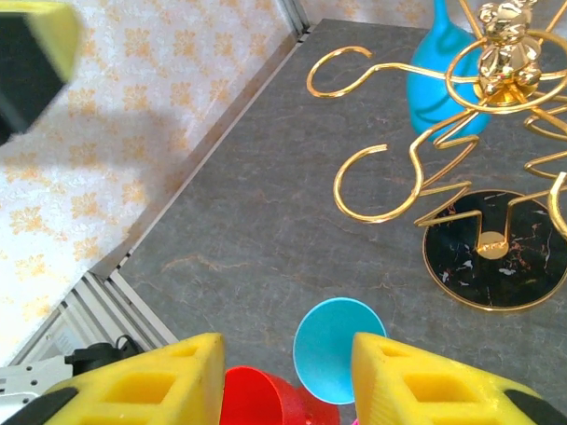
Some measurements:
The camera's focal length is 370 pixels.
Say the depth of the spot at <380, 376>.
Answer:
0.069 m or so.
The spot at <443, 152> and the spot at <122, 190>: which one is nearer to the camera?
Answer:
Closer: the spot at <443, 152>
Depth estimate for the spot at <463, 180>, please.
Answer:
The spot at <463, 180> sits about 0.501 m away.
